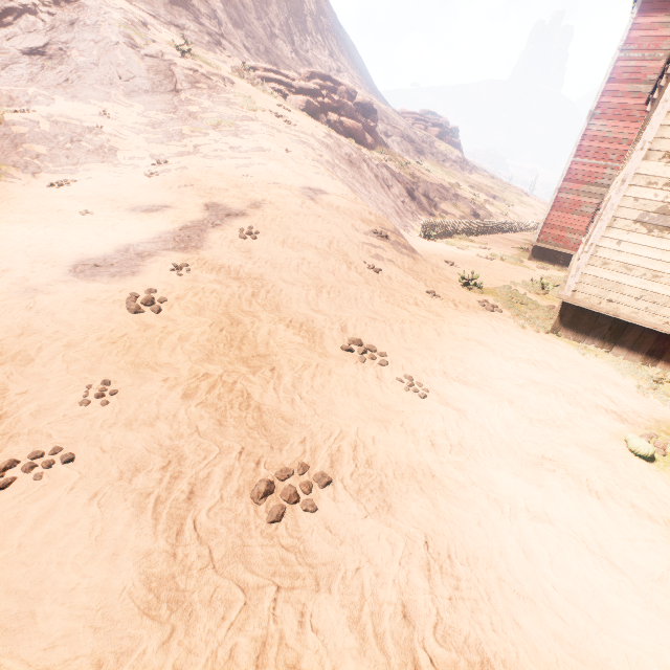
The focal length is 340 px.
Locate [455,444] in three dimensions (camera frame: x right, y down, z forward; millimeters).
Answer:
(1552, 1404, 4301)

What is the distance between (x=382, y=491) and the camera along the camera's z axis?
345 centimetres

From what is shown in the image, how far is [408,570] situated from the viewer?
2799mm

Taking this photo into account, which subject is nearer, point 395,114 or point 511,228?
point 511,228

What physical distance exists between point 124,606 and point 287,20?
68.5 meters

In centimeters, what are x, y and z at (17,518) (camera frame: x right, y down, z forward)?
(-247, 143, 260)

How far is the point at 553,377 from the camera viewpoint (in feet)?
21.3

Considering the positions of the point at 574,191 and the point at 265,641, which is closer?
the point at 265,641

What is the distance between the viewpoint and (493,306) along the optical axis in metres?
9.71

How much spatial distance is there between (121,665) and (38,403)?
274 centimetres

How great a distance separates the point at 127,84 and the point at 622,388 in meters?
22.7

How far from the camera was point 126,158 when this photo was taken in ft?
42.0

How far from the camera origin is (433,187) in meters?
31.5

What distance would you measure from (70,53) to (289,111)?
1057cm

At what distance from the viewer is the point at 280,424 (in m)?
3.98

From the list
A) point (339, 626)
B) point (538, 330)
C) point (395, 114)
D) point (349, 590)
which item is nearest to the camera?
point (339, 626)

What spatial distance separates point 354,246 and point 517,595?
9097 millimetres

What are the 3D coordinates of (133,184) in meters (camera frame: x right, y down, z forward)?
(-6.78, -5.06, 11.27)

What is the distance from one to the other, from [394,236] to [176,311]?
9.11m

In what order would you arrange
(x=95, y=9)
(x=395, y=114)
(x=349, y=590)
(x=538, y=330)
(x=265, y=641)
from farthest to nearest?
(x=395, y=114), (x=95, y=9), (x=538, y=330), (x=349, y=590), (x=265, y=641)

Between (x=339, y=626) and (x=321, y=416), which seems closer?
(x=339, y=626)

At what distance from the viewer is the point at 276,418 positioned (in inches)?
160

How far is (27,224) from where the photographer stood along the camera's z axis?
26.9 ft
